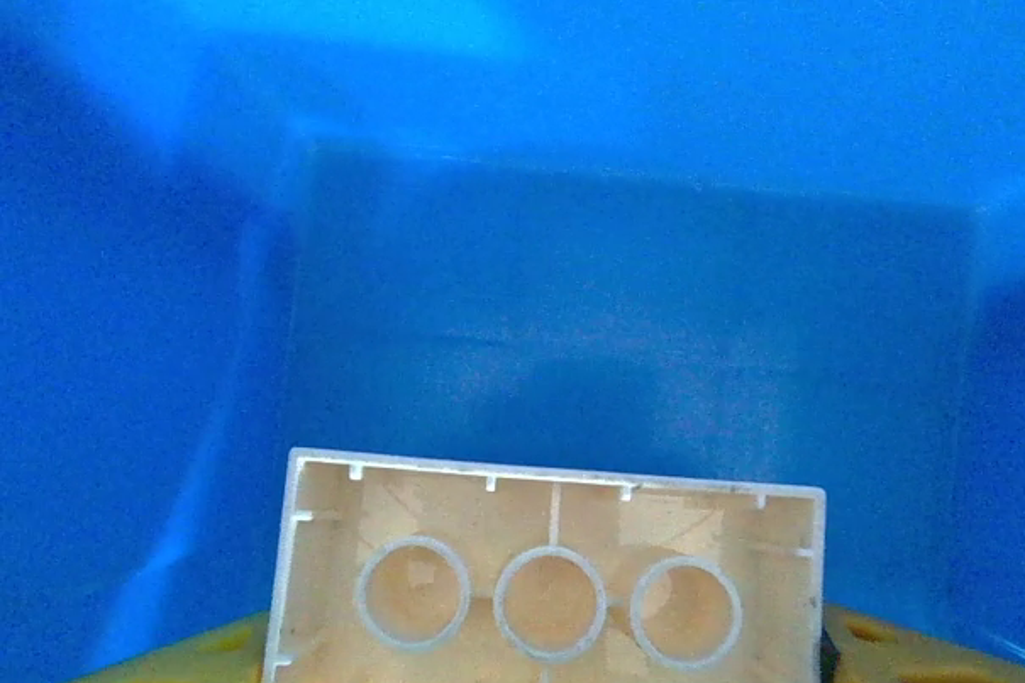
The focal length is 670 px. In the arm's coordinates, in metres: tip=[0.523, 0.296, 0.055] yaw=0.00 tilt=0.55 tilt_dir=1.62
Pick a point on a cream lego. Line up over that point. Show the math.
Cream lego: at (542, 605)
Spot straight below the gripper: (545, 646)
Error right in the image ≈ 0.000 m
Error up in the image ≈ 0.010 m
Image right, in the arm's axes = (cos(yaw), sin(yaw)) = (cos(0.00), sin(0.00)) = (1.000, 0.000)
Image up, in the arm's axes = (-sin(yaw), cos(yaw)) = (0.000, 1.000)
Move = error right × image right + error up × image up = 0.000 × (1.000, 0.000) + 0.010 × (0.000, 1.000) = (0.000, 0.010) m
Target = tip + move = (0.523, 0.296) + (0.000, 0.010) = (0.523, 0.306) m
Length of the move = √(0.000² + 0.010²) = 0.010 m
Lined up already (within 0.02 m)? 0.010 < 0.02, so yes
